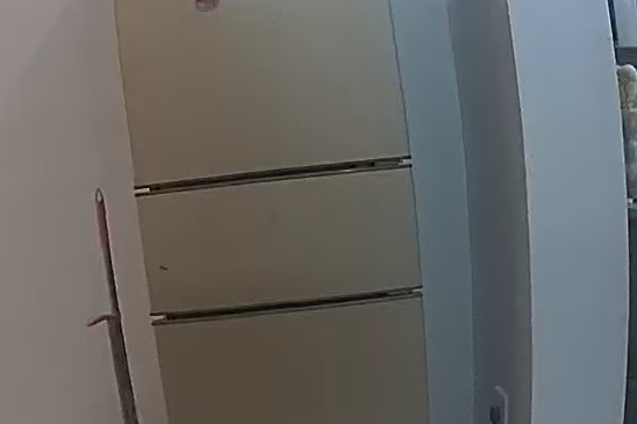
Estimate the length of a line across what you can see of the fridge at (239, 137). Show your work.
Real size ~ 51.0 cm
Endpoints: (132, 149), (405, 119)
Apparent size = sqrt((405 - 132)**2 + (149 - 119)**2) = 275 px
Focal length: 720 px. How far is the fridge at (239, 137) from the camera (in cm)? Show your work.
Distance = focal length * real size / apparent size = 720 * 51.0 / 275 = 133.5 cm
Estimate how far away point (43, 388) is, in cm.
188.7
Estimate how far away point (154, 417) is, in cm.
173.0
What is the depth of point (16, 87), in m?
1.787
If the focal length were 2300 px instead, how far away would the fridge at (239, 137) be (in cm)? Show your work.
Distance = focal length * real size / apparent size = 2300 * 51.0 / 275 = 426.5 cm
